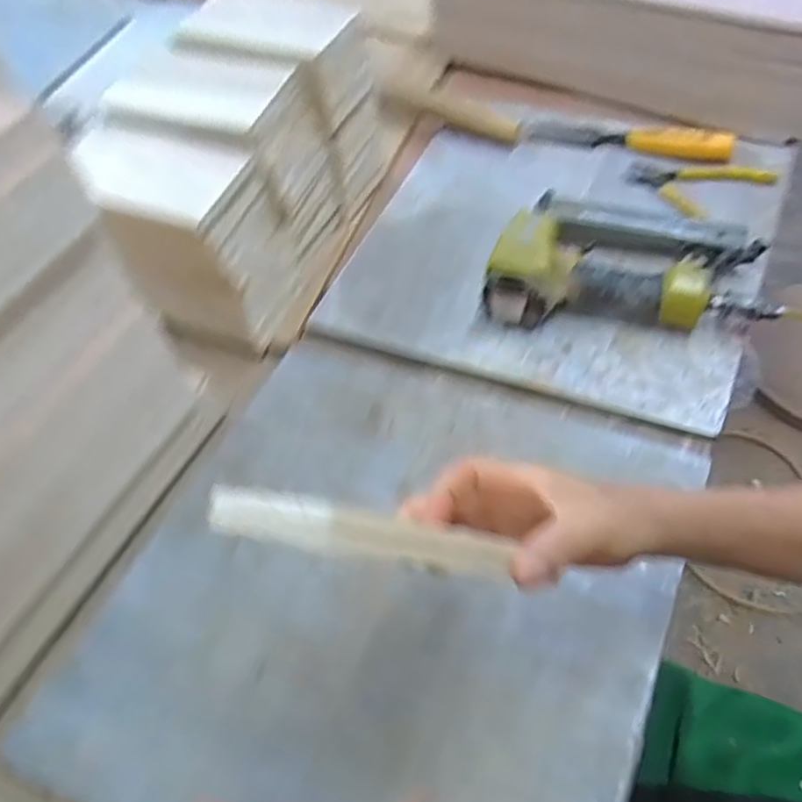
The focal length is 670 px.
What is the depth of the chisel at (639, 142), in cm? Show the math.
Endpoints: (517, 127), (734, 149)
Physical size ≈ 24.3 cm
Size in the image = √((734 − 517)² + (149 − 127)²) = 218 px
Distance = focal length × physical size ÷ size in the image = 670 × 24.3 ÷ 218 = 74.7 cm
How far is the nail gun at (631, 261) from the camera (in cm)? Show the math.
Endpoints: (481, 306), (780, 310)
Physical size ≈ 28.0 cm
Size in the image = √((780 − 481)² + (310 − 306)²) = 299 px
Distance = focal length × physical size ÷ size in the image = 670 × 28.0 ÷ 299 = 62.7 cm
